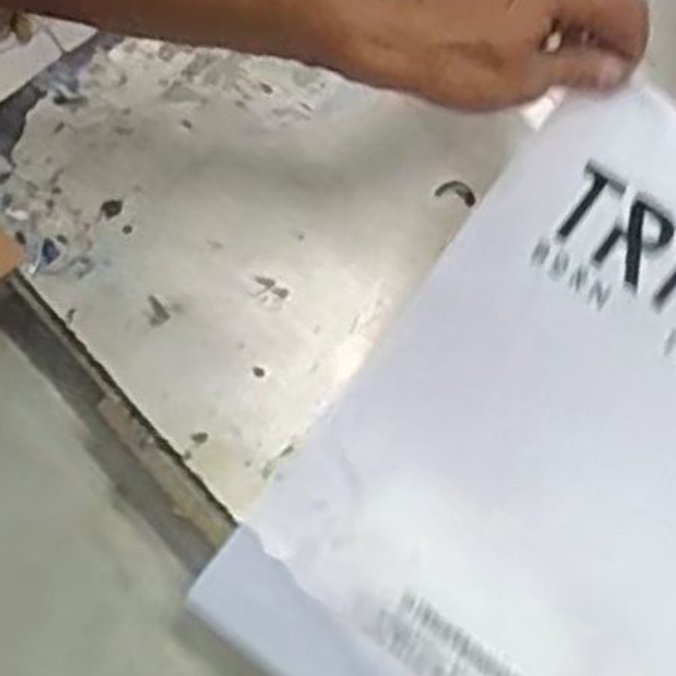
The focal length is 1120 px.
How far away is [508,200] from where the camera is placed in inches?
21.63

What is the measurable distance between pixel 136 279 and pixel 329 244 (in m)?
0.104

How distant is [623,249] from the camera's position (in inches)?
21.06

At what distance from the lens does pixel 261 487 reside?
1.809 ft

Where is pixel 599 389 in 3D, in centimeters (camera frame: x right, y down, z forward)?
(12.3, 2.4, 54.4)

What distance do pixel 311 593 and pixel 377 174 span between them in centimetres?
22.6

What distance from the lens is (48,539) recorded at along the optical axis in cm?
56.6

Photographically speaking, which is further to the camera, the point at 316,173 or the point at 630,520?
the point at 316,173

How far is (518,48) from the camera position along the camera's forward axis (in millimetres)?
489

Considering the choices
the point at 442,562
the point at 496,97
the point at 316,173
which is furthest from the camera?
the point at 316,173

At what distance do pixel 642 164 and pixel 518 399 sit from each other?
0.125m

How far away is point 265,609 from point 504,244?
0.209m

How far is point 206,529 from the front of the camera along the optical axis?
543mm

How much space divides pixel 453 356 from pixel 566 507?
89mm

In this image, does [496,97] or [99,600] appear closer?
[496,97]

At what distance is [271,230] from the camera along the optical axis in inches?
23.42

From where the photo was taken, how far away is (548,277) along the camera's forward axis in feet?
1.792

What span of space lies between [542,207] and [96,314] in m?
0.227

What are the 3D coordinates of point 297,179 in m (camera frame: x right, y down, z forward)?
(-0.023, -0.086, 0.608)

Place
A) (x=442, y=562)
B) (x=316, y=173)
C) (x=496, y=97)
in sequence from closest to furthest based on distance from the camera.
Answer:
(x=496, y=97) → (x=442, y=562) → (x=316, y=173)

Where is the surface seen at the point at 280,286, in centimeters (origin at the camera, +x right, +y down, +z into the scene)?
(-3.0, -2.7, 58.6)

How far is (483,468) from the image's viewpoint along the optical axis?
55.7 cm
